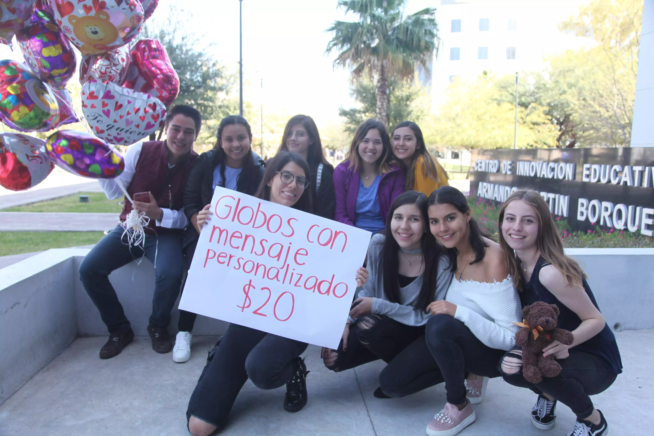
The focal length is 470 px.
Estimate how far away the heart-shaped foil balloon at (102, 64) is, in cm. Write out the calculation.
Edge pixels: (80, 64), (130, 64)
True size: about 29.6 cm
Size in the image = 130 - 80 = 50 px
Distance from the camera = focal length * true size / size in the image = 470 * 29.6 / 50 = 278.2 cm
